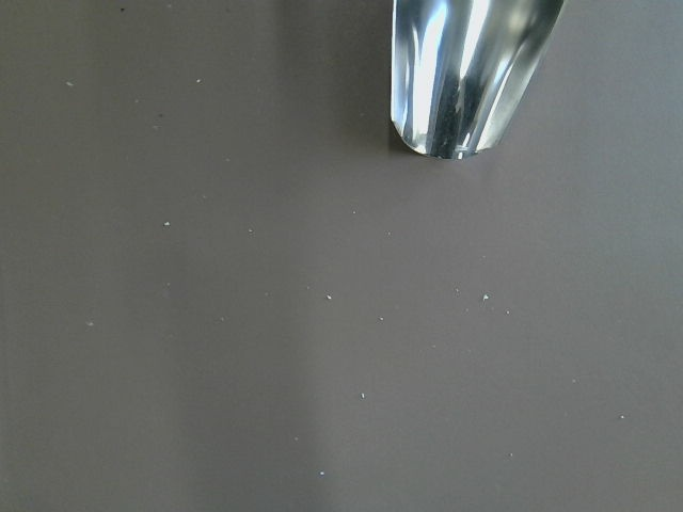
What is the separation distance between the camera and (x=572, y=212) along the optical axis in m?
0.32

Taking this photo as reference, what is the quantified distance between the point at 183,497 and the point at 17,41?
1.060 ft

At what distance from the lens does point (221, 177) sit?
1.061ft

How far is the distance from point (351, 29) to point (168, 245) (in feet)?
0.61

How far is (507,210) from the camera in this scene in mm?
320

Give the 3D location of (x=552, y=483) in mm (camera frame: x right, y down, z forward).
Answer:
(139, 153, 328)

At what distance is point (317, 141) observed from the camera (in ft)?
1.05

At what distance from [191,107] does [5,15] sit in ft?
0.45

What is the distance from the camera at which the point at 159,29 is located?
1.050 ft

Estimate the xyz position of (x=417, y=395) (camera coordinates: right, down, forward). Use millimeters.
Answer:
(50, 93, 327)

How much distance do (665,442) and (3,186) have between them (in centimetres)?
47.0

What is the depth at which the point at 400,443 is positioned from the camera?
329 mm

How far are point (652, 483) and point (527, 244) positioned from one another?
0.18 m

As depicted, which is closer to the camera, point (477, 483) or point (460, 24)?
point (460, 24)

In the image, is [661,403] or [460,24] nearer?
[460,24]

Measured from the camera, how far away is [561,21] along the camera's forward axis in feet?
1.03

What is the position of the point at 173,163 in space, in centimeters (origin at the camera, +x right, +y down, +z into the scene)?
(-11.1, -6.0, 32.4)

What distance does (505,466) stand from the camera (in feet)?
1.07

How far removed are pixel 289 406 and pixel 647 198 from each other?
270 millimetres

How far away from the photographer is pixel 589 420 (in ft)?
1.07
